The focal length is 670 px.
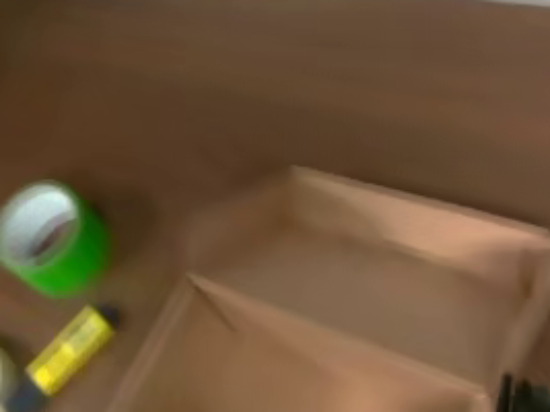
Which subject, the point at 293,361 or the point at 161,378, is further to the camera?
the point at 293,361

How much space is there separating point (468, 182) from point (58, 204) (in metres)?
0.35

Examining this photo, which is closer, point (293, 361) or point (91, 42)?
point (293, 361)

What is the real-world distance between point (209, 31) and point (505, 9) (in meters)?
0.29

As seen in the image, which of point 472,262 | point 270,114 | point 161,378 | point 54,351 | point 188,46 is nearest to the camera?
point 161,378

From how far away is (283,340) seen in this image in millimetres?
469

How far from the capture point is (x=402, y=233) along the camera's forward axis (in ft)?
1.65

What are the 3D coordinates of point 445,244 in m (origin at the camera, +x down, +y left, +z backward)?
(0.026, -0.116, -0.488)

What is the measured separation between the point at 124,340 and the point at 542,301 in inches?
12.24

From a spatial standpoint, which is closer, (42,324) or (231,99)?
(42,324)

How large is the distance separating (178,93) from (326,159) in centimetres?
18.6

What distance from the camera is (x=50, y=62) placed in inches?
30.14

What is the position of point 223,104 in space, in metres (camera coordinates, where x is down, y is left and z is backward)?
(-0.099, 0.051, -0.646)

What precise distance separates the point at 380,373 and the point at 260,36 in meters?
0.38

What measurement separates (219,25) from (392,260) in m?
0.34

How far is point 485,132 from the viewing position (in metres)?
0.55

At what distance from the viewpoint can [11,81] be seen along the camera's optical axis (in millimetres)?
772

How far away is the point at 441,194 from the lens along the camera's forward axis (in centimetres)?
53.1

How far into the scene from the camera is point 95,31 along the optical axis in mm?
768

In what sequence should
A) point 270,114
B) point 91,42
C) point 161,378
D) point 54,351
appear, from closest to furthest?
1. point 161,378
2. point 54,351
3. point 270,114
4. point 91,42

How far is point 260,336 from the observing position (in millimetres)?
496

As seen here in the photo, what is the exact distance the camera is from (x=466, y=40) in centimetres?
59.7

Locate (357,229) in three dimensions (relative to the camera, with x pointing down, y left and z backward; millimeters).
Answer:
(17, -60, -521)
